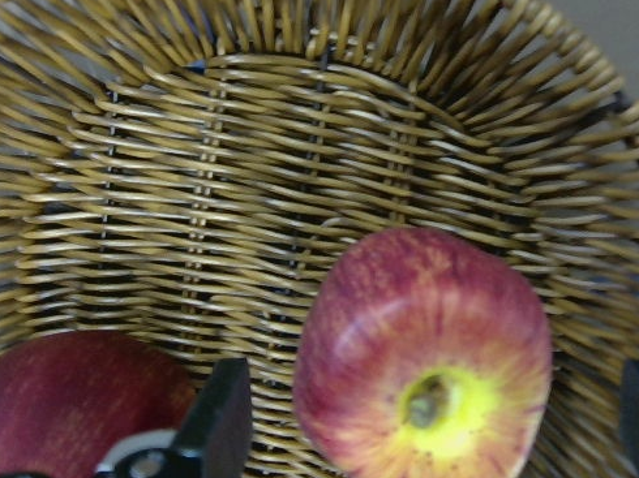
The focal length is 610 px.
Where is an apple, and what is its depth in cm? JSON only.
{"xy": [421, 365], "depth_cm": 15.2}
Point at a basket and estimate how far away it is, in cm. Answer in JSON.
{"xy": [342, 20], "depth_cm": 18.3}
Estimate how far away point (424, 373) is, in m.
0.153
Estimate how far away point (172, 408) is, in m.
0.185
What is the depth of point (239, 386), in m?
0.129
